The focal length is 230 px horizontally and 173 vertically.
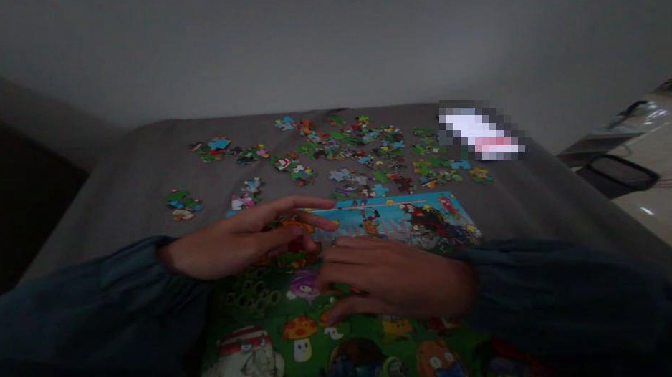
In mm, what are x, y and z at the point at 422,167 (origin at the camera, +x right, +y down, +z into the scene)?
(132, -42, 355)

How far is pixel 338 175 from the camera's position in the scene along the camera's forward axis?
33.7 cm

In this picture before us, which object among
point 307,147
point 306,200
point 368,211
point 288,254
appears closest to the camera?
point 306,200

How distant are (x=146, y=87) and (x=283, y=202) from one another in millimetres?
460

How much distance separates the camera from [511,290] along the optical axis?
167mm

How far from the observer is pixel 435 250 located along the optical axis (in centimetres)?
26.4

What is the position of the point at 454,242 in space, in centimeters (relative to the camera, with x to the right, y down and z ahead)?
(13.7, 8.4, 27.2)

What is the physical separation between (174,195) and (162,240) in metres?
0.169

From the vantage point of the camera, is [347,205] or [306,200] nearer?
[306,200]

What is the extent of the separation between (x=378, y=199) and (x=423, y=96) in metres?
0.338

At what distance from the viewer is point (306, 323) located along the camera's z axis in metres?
0.207

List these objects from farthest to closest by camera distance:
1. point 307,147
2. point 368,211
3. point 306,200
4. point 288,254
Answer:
point 307,147 → point 368,211 → point 288,254 → point 306,200

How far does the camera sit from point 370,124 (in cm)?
42.5

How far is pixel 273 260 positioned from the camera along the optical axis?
0.247 meters

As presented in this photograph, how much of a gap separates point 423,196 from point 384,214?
6.9 cm

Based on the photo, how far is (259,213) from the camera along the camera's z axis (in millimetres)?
190

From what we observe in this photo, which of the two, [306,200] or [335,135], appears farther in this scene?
[335,135]

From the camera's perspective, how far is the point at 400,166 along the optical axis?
1.172 ft

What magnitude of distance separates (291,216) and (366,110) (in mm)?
350

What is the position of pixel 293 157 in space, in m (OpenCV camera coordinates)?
(-0.067, -0.065, 0.359)

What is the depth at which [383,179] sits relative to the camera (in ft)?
1.112

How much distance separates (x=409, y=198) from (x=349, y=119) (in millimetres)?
236

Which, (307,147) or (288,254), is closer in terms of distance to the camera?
(288,254)
